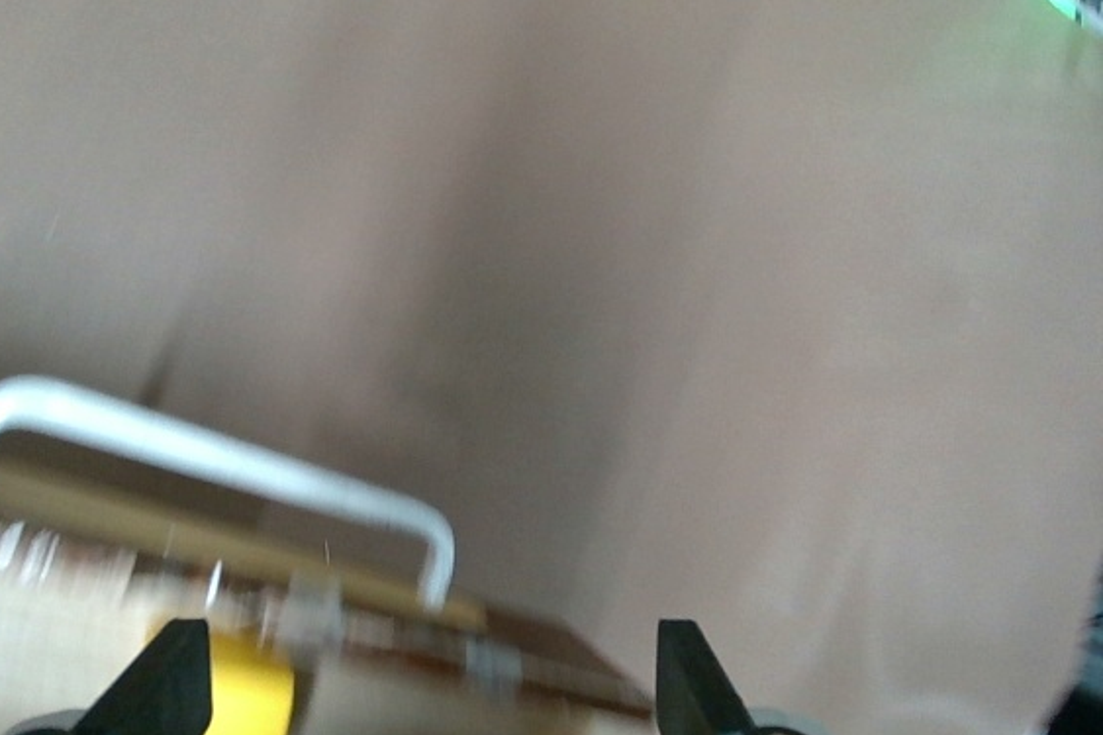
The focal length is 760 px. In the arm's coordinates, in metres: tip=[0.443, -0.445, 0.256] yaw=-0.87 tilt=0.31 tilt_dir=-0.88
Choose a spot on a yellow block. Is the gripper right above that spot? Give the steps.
Yellow block: at (239, 734)
Going straight down, the gripper lands at: (316, 426)
Error right in the picture ≈ -0.045 m
Error up in the picture ≈ -0.085 m
Picture right, in the arm's axes = (cos(yaw), sin(yaw)) = (cos(-0.87), sin(-0.87)) = (0.645, -0.764)
Picture up, in the arm's axes = (-sin(yaw), cos(yaw)) = (0.764, 0.645)
Move = error right * picture right + error up * picture up = -0.045 * (0.645, -0.764) + (-0.085) * (0.764, 0.645) = (-0.094, -0.020) m
New position = tip + move = (0.443, -0.445) + (-0.094, -0.020) = (0.349, -0.465) m
Distance to move = sqrt((-0.094)^2 + (-0.020)^2) = 0.096 m
Lined up (within 0.02 m)? 0.096 >= 0.02, so no
